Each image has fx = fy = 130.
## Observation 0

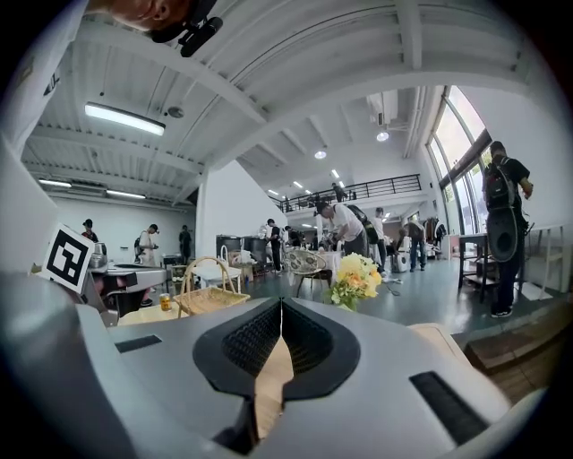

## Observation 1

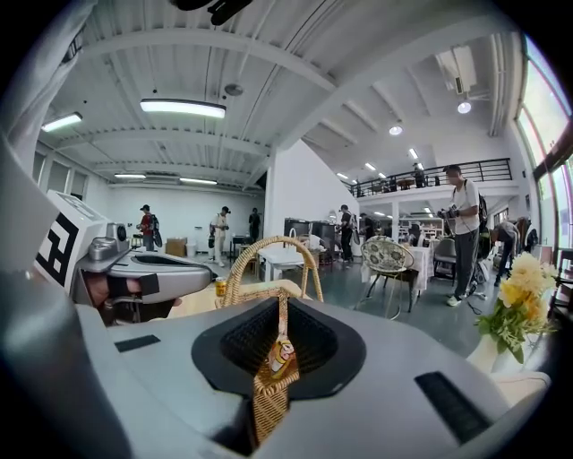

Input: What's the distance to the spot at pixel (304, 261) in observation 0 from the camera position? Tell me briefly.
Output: Roughly 1.46 m from the viewpoint.
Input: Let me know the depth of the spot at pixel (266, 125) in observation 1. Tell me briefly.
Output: Close to 1.91 m.
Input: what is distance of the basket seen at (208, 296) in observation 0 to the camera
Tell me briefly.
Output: Roughly 0.39 m.
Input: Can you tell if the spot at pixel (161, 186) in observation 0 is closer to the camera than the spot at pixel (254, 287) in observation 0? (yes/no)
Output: No
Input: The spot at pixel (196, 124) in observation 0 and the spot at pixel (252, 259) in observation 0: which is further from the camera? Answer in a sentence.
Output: It's the spot at pixel (252, 259) in observation 0.
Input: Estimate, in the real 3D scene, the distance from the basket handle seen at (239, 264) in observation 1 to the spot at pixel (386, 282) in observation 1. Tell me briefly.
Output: Best guess: 2.24 m.
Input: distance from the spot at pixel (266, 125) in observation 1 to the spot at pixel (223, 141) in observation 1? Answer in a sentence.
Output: It's about 0.89 m.
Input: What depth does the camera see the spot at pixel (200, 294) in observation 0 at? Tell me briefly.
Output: 0.39 m, roughly.
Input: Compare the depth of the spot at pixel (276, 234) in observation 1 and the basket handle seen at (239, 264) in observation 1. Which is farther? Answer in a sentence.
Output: I think the spot at pixel (276, 234) in observation 1.
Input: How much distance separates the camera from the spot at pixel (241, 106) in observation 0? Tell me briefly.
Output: Close to 1.19 m.
